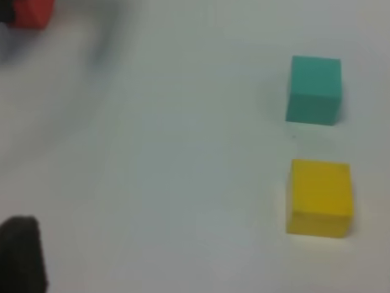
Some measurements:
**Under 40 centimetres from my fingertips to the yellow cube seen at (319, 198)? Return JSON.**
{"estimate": true}

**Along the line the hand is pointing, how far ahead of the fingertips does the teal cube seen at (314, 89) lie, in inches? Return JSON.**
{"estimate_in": 10.8}

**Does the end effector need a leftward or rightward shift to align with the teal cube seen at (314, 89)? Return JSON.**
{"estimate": "right"}

